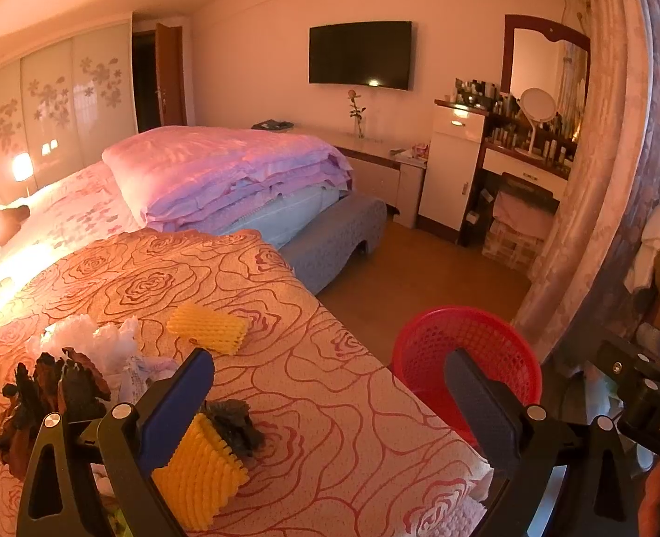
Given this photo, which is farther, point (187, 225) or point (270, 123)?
point (270, 123)

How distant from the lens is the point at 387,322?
43.45 inches

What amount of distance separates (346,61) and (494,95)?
1.117 m

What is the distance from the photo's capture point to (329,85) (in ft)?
6.704

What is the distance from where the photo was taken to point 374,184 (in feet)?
5.706

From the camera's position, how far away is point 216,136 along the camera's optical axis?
1255 millimetres

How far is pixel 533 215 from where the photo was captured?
1.261m

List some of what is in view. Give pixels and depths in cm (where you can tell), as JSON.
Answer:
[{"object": "rose-patterned bedspread", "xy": [328, 434], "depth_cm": 19.9}, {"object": "yellow foam net sleeve", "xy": [200, 474]}, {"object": "small dark crumpled scrap", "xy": [232, 425], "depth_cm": 16.9}]

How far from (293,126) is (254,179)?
6.225 ft

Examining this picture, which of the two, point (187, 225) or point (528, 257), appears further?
point (528, 257)

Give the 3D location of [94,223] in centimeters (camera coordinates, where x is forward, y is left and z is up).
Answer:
(76.3, 83.8, 16.3)

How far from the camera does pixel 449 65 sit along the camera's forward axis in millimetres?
1391

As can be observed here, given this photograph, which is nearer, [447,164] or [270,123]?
[447,164]

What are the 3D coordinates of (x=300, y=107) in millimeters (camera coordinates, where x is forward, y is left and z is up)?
(2353, 272, 1486)

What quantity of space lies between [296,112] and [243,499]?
2790mm

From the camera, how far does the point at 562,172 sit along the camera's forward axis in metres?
0.988

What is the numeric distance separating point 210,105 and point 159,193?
343.1cm

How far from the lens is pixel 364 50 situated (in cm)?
162.6
